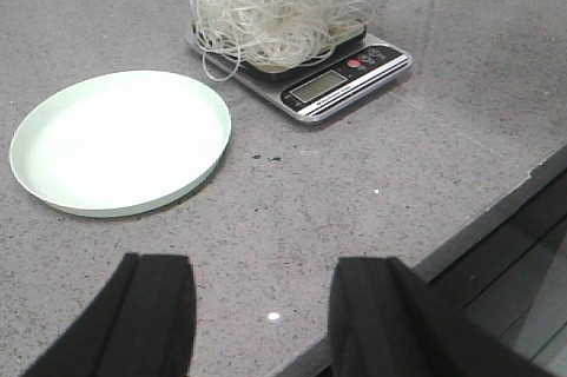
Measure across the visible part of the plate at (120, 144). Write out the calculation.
True size: about 17.9 cm
Edge pixels: (13, 171), (229, 117)
Size in pixels = sqrt((229 - 13)^2 + (171 - 117)^2) = 223 px
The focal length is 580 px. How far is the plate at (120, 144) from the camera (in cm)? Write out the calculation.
Depth = focal length * true size / size in pixels = 580 * 17.9 / 223 = 46.6 cm
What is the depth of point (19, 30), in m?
0.675
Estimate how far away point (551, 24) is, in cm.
63.6
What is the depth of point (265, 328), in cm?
36.7
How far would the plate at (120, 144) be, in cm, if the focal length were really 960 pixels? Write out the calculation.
Depth = focal length * true size / size in pixels = 960 * 17.9 / 223 = 77.1 cm
